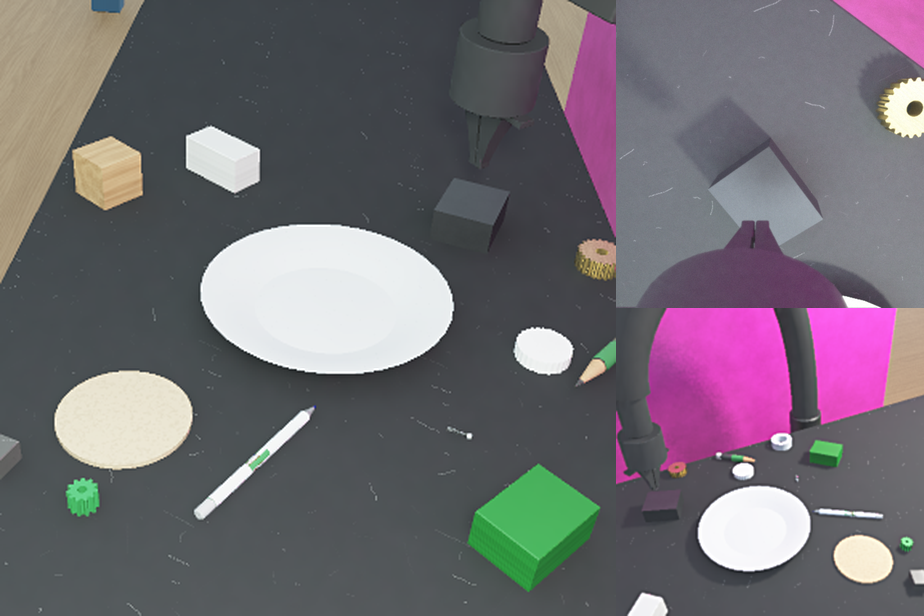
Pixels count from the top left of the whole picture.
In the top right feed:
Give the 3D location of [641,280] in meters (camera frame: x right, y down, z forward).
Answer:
(-0.130, 0.127, 0.254)

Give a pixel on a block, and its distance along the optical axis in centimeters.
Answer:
(767, 193), 18.8 centimeters

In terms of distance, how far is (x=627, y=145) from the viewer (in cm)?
21.7

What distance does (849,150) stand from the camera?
0.210 meters

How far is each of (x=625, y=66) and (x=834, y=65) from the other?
16.4cm

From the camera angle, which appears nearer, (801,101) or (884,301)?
(801,101)

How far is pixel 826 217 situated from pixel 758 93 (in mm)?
123

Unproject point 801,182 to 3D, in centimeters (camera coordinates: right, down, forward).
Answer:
(2.5, 2.3, 20.6)

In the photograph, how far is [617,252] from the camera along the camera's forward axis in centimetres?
24.7

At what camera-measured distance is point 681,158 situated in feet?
0.716

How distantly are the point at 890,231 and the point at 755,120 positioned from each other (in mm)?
156

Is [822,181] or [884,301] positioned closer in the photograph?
[822,181]

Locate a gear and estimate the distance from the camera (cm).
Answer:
(918, 109), 18.7 cm

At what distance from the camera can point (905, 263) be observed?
0.236 meters

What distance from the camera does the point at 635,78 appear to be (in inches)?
7.95

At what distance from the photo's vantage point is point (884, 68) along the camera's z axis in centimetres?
19.2

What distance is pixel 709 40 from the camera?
0.192 metres

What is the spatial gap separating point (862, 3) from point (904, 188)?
65.3 cm

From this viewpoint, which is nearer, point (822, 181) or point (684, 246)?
point (822, 181)
